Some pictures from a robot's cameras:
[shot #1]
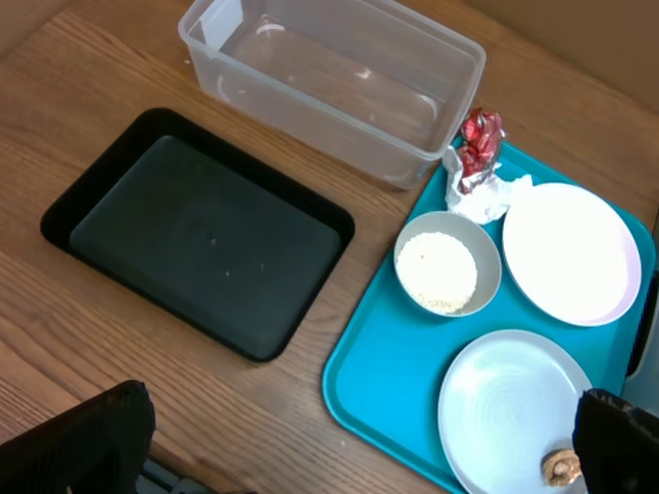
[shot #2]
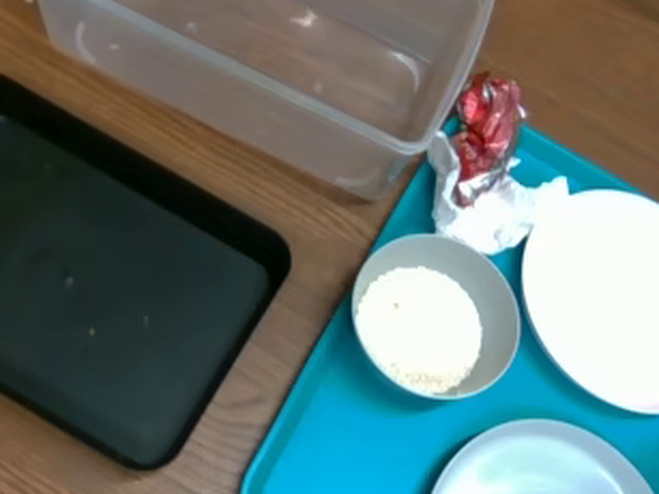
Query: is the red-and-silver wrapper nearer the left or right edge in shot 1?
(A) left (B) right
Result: (B) right
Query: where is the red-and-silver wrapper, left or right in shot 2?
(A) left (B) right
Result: (B) right
